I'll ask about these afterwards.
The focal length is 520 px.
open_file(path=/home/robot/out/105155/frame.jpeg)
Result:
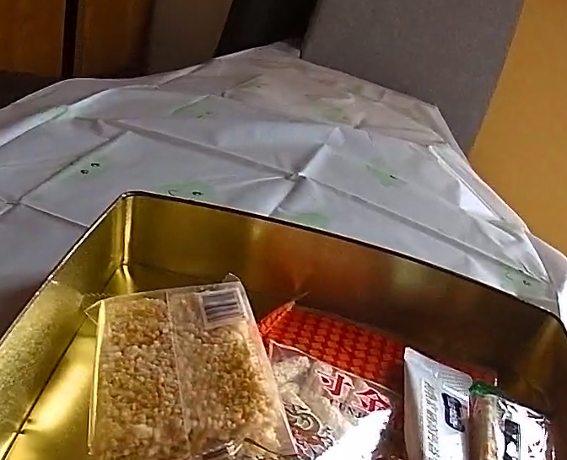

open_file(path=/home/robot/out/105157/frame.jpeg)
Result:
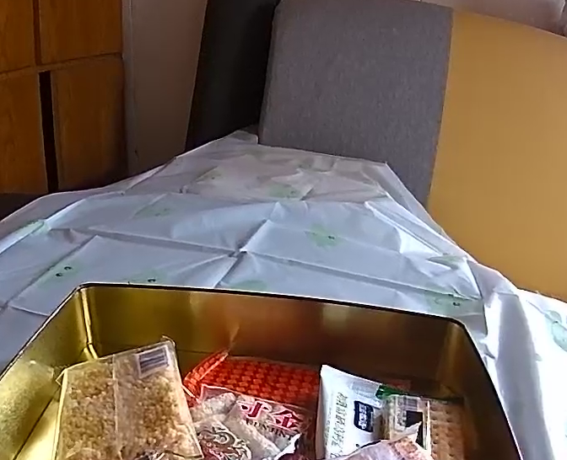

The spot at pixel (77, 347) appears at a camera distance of 34 centimeters.
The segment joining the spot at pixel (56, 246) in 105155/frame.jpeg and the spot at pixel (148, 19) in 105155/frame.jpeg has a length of 121 centimeters.
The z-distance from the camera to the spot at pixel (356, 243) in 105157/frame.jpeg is 58 centimeters.
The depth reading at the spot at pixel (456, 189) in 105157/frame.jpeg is 103 centimeters.
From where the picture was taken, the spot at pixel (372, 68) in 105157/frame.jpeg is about 105 centimeters away.
